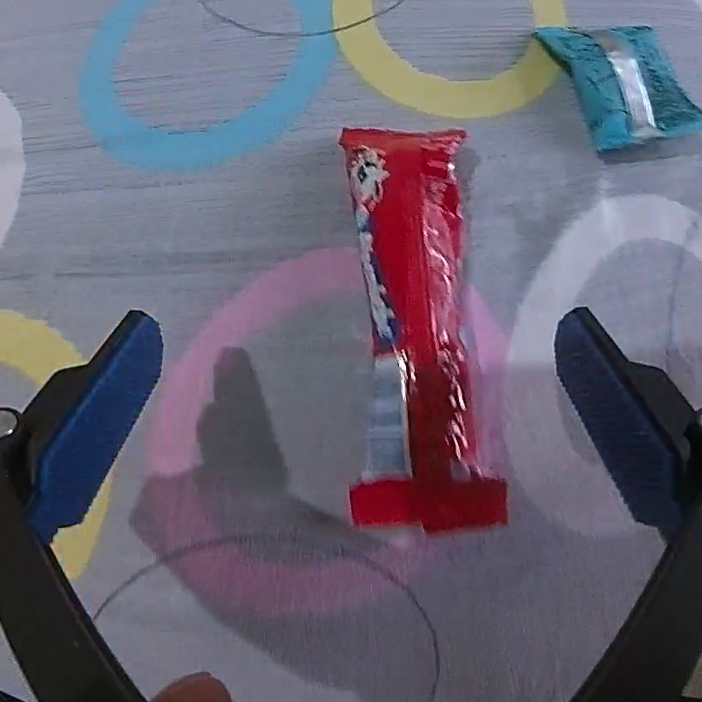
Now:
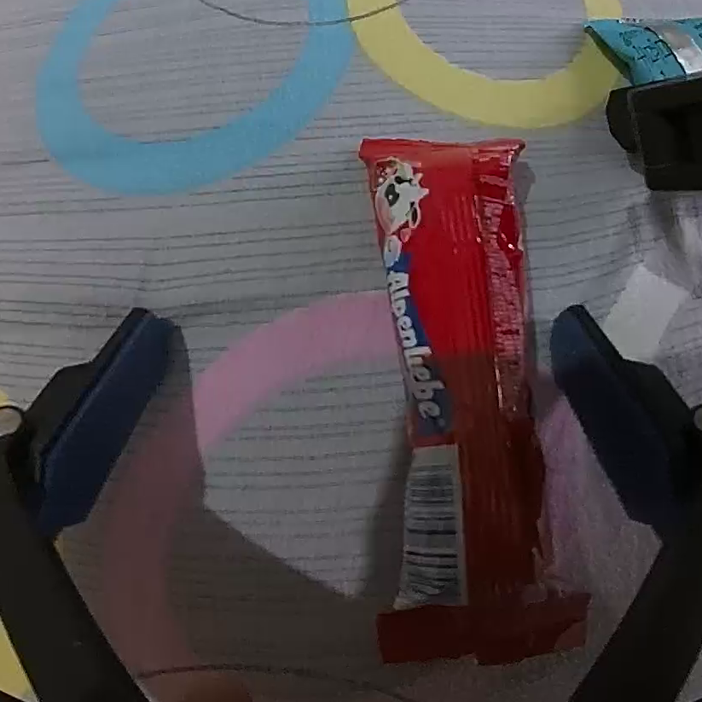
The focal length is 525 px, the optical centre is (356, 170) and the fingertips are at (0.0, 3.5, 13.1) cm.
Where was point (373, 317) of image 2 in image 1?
[349, 265]
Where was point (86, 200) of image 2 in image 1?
[127, 178]
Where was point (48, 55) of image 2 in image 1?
[84, 59]
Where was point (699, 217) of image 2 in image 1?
[617, 196]
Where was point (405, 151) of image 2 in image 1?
[374, 139]
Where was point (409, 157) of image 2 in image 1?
[376, 145]
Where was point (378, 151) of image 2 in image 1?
[353, 139]
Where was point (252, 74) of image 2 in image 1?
[255, 77]
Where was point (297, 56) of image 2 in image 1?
[291, 62]
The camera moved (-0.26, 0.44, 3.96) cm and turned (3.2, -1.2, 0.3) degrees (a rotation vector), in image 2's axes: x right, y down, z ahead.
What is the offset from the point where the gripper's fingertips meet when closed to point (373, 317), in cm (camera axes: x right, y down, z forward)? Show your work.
Match in image 1: (349, 265)
Lens distortion: too large to triangulate
Depth by eye: about 11.0 cm
Right of the camera = (x - centre x) * depth / focal length = (373 - 356) * 11.0 / 525 = 0.4 cm
Down from the camera = (y - centre y) * depth / focal length = (317 - 170) * 11.0 / 525 = 3.1 cm
Offset = (right, down, depth) - fingertips = (0.4, 3.1, 11.0) - (0.0, 3.5, 13.1) = (0.4, -0.4, -2.1) cm
If I closed now, would that point be between the fingertips? yes
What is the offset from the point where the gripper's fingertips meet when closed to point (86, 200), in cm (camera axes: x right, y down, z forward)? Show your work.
Match in image 1: (127, 178)
Lens distortion: too large to triangulate
Depth by eye: about 12.2 cm
Right of the camera: about -6.9 cm
Down from the camera: about 0.8 cm
Offset = (right, down, depth) - fingertips = (-6.9, 0.8, 12.2) - (0.0, 3.5, 13.1) = (-6.9, -2.7, -0.9) cm
If I closed now, would that point be between the fingertips? no
